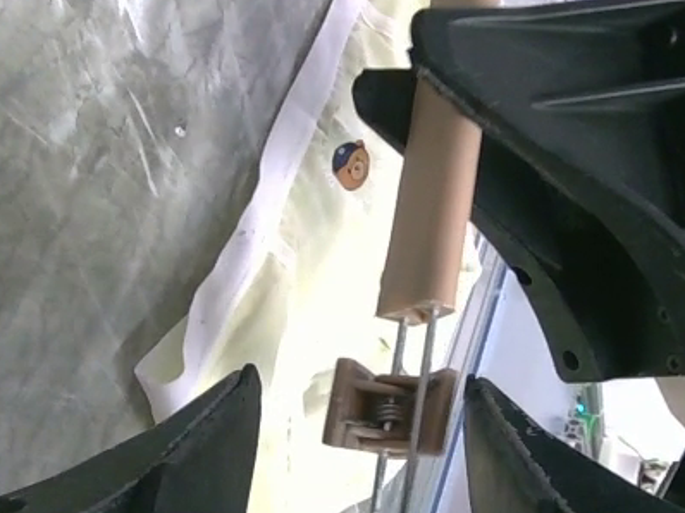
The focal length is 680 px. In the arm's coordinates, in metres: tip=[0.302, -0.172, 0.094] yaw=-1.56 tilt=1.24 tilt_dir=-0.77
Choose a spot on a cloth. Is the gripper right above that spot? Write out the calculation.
Cloth: at (284, 303)
Spot straight below the gripper: (338, 385)
Offset right in the image: about 0.074 m (measured parallel to the ground, though from here the point appears left of the landing spot)
Offset up in the image: about 0.005 m
Image right, in the arm's axes = (cos(yaw), sin(yaw)) = (cos(-1.56), sin(-1.56)) = (0.011, -1.000)
Image up, in the arm's axes = (-sin(yaw), cos(yaw)) = (1.000, 0.011)
Move = offset right * image right + offset up * image up = 0.074 * (0.011, -1.000) + 0.005 * (1.000, 0.011) = (0.006, -0.074) m
Target = tip + move = (0.302, -0.172) + (0.006, -0.074) = (0.308, -0.246) m
Length of the move = sqrt(0.006^2 + (-0.074)^2) = 0.074 m
Lined up (within 0.02 m)? 0.074 >= 0.02, so no
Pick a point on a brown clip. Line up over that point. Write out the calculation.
Brown clip: at (369, 412)
Spot straight below the gripper: (338, 385)
Offset right in the image: about 0.009 m
Offset up in the image: about -0.008 m
Image right, in the arm's axes = (cos(yaw), sin(yaw)) = (cos(-1.56), sin(-1.56)) = (0.011, -1.000)
Image up, in the arm's axes = (-sin(yaw), cos(yaw)) = (1.000, 0.011)
Move = offset right * image right + offset up * image up = 0.009 * (0.011, -1.000) + (-0.008) * (1.000, 0.011) = (-0.008, -0.009) m
Target = tip + move = (0.302, -0.172) + (-0.008, -0.009) = (0.294, -0.181) m
Length of the move = sqrt((-0.008)^2 + (-0.009)^2) = 0.012 m
Lined up before moving (within 0.02 m)? 0.012 < 0.02, so yes
